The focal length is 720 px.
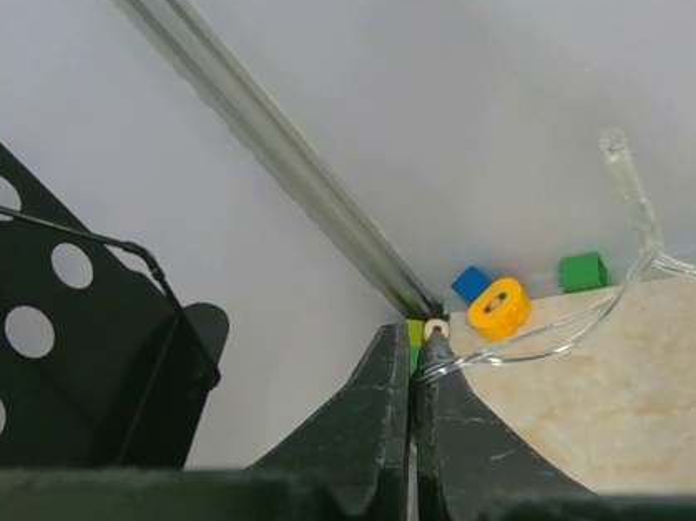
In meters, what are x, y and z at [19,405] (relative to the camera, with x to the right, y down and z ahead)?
(-0.124, 0.055, 0.283)

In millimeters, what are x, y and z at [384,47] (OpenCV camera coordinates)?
(29, -165, 553)

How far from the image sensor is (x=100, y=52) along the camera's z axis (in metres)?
0.496

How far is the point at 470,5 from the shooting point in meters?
0.512

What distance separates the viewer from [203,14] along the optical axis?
1.822 feet

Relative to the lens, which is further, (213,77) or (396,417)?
(213,77)

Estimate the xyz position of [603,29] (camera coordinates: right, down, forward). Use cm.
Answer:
(18.7, -16.9, 50.7)

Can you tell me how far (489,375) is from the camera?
711mm

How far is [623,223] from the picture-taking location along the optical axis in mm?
668

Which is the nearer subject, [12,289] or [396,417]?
[396,417]

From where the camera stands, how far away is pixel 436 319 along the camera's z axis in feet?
2.596

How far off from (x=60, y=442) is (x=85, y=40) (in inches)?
11.71

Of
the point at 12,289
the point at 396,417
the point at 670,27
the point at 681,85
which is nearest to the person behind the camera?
the point at 396,417

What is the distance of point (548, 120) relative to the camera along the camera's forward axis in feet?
1.914

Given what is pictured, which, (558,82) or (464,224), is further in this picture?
(464,224)

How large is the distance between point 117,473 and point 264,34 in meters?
0.560

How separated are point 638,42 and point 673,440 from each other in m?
0.323

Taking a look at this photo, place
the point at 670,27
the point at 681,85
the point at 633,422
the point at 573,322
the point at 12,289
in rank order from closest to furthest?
the point at 12,289 → the point at 670,27 → the point at 681,85 → the point at 633,422 → the point at 573,322

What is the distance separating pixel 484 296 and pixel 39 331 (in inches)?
19.64

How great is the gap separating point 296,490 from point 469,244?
71.2 cm

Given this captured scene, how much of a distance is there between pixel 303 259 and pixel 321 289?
0.037 meters

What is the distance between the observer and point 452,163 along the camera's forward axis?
64.3 centimetres

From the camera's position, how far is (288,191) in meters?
0.660
